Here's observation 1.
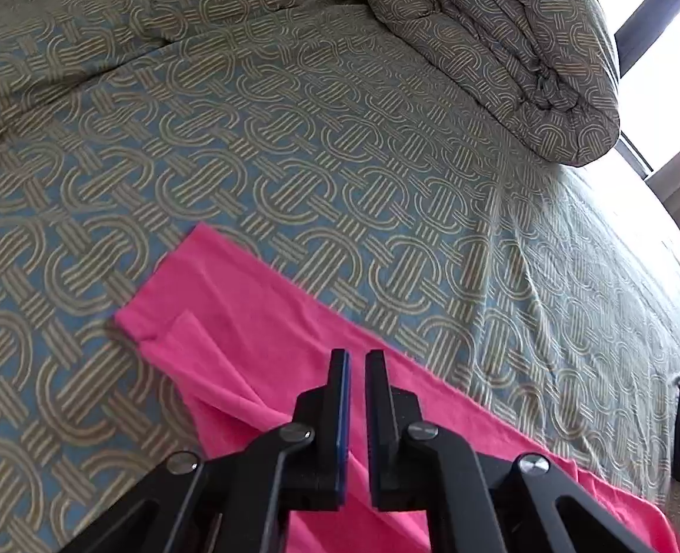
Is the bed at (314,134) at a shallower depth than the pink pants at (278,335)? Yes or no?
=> No.
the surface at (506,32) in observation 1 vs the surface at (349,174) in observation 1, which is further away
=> The surface at (506,32) in observation 1.
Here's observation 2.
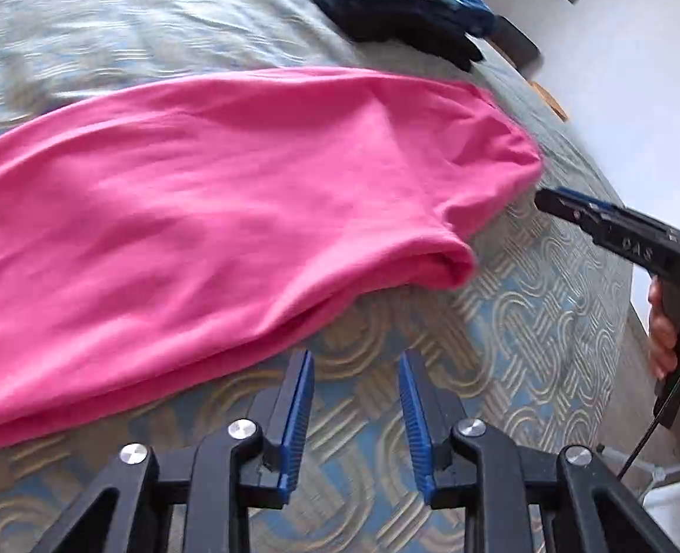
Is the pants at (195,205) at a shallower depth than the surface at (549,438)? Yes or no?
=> Yes.
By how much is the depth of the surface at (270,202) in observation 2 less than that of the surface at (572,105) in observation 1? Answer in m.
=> 0.322 m.
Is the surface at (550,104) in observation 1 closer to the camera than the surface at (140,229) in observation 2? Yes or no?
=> No.
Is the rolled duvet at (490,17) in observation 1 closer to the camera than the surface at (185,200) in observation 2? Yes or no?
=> No.
